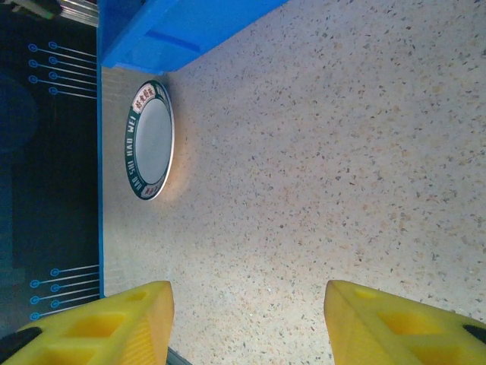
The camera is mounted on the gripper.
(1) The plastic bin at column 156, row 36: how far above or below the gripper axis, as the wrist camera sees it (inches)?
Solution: 3.0 inches up
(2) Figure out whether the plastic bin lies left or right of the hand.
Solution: left
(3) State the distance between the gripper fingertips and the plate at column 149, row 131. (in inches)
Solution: approx. 16.9 inches
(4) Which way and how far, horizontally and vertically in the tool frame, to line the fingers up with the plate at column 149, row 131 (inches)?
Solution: 6.1 inches left, then 2.4 inches down
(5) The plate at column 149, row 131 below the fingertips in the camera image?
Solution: no
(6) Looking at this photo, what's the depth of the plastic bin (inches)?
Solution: approx. 11.8 inches
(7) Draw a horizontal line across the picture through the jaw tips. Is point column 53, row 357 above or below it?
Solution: below
